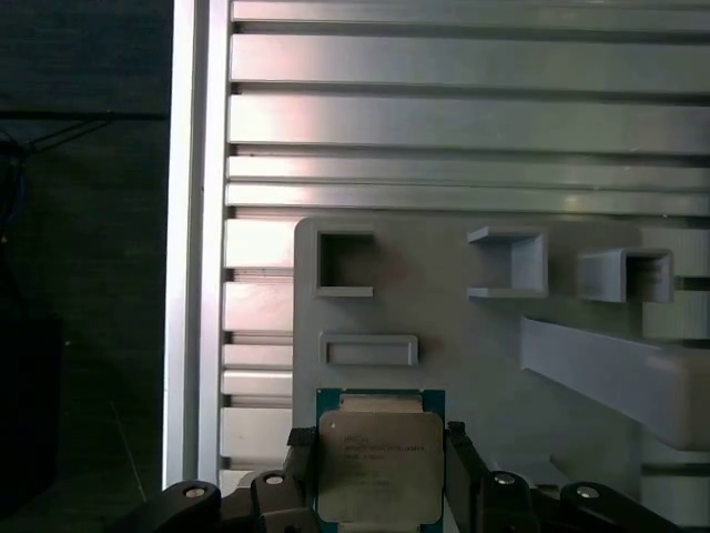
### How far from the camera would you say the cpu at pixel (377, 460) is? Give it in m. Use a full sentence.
The distance from the camera to the cpu at pixel (377, 460) is 0.149 m.

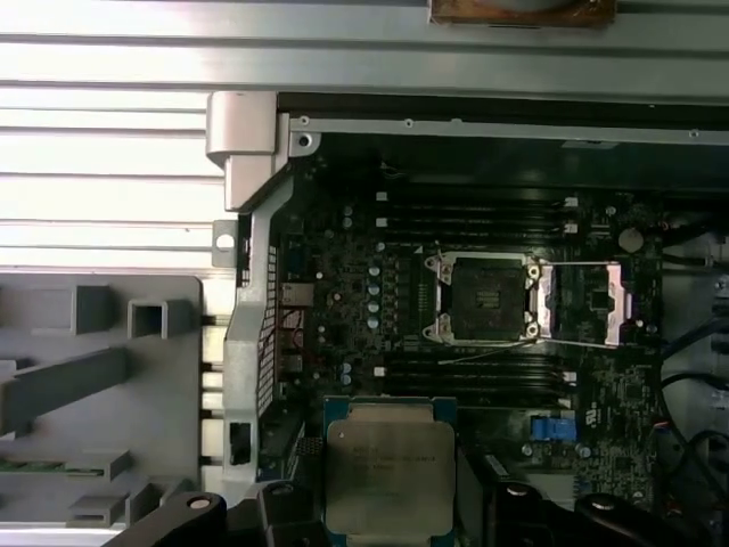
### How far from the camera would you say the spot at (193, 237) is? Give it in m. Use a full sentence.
The distance from the camera to the spot at (193, 237) is 0.386 m.

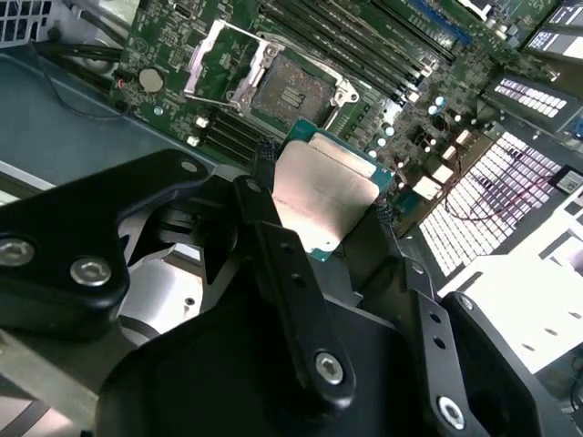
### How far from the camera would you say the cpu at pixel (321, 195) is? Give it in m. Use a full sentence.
The distance from the camera to the cpu at pixel (321, 195) is 0.145 m.

